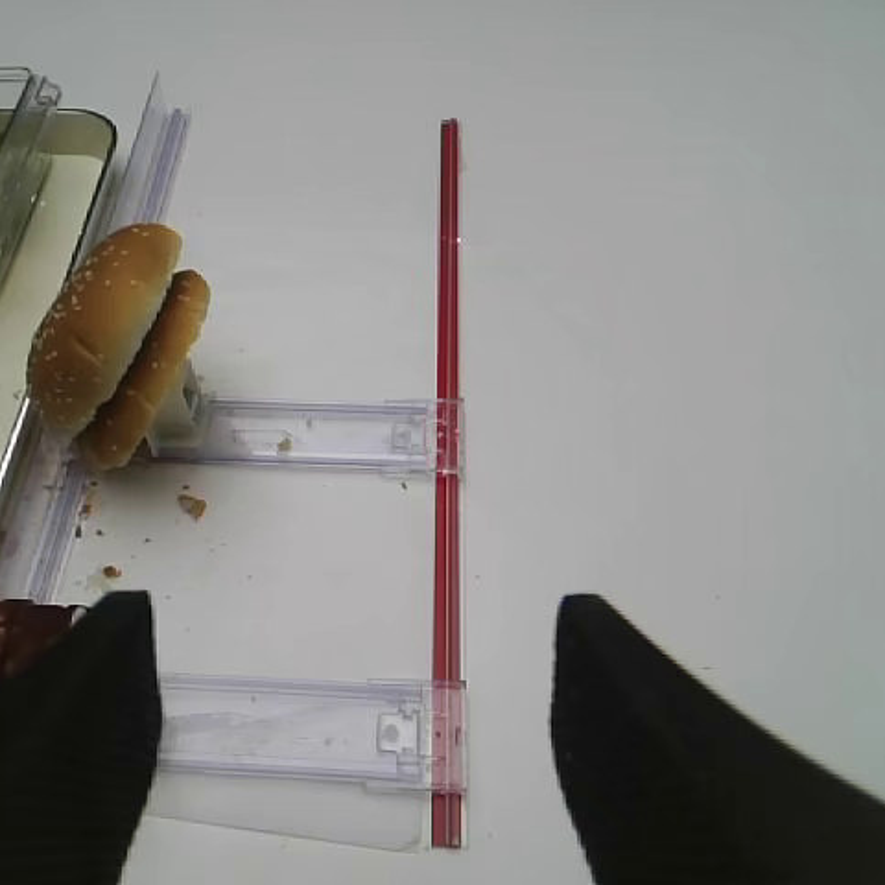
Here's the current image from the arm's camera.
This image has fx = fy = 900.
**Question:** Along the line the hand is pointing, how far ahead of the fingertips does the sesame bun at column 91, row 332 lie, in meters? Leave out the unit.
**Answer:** 0.21

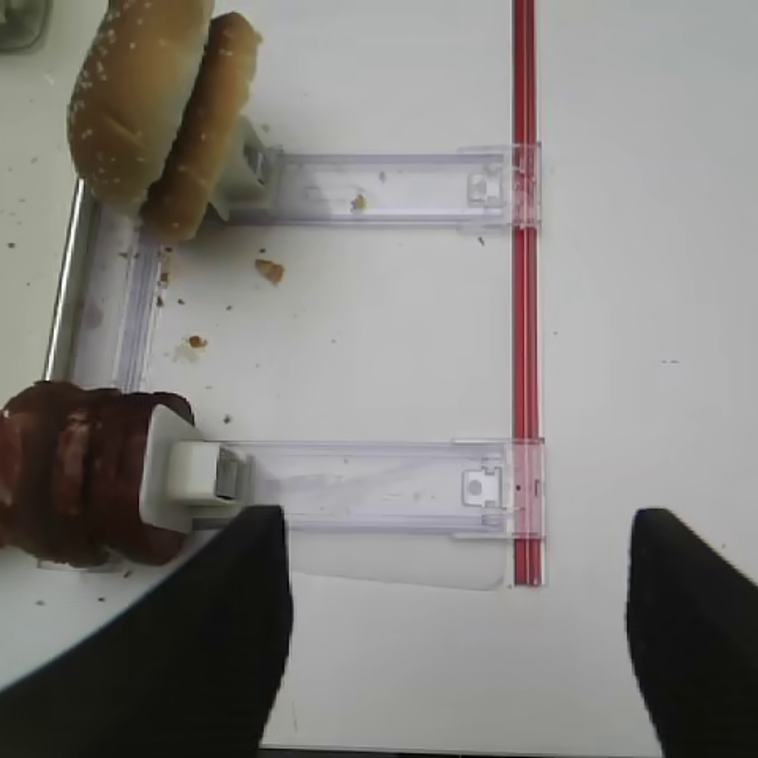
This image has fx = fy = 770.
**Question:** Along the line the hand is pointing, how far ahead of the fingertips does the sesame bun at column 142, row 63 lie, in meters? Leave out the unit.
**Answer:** 0.16

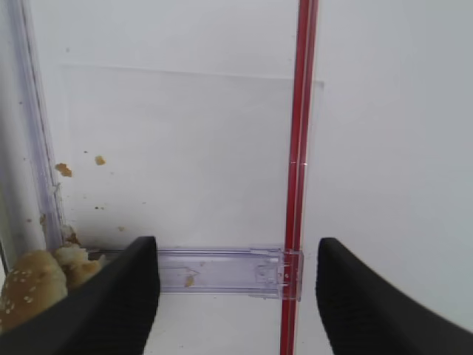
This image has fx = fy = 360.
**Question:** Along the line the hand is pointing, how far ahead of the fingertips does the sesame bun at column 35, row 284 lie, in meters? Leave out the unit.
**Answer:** 0.04

